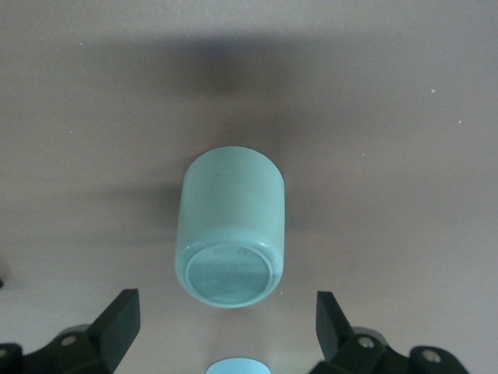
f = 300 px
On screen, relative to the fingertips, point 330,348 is lower.
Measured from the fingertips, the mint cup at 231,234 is 0.04 meters away.
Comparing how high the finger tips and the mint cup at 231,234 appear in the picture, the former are lower.
